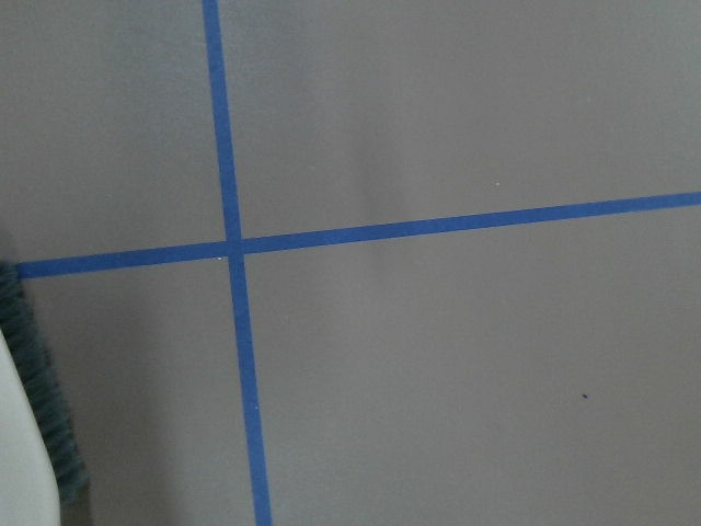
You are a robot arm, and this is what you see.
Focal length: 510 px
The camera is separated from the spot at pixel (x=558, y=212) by 36.7 centimeters.
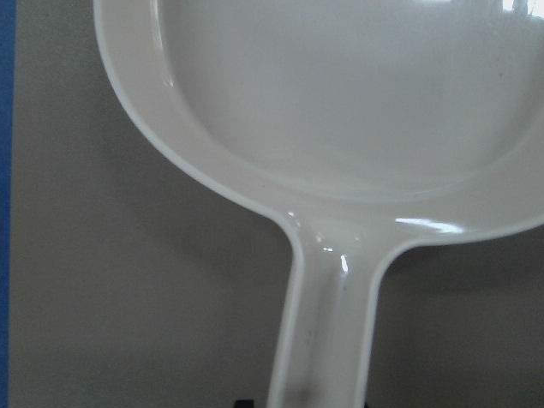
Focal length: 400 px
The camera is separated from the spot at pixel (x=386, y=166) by 19.5 centimeters.
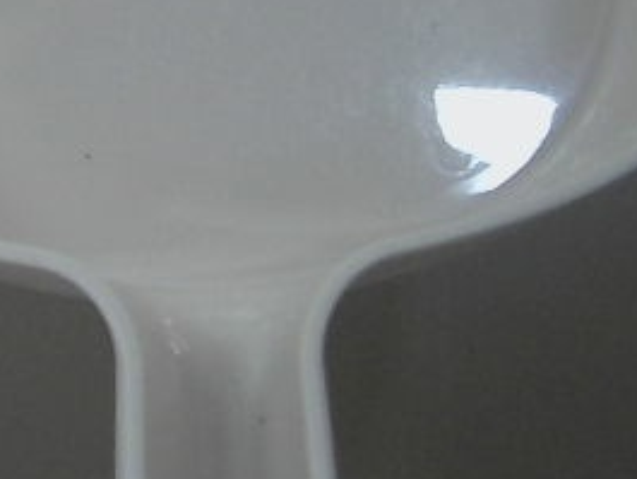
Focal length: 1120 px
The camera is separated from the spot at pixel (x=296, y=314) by 17.6 centimeters.
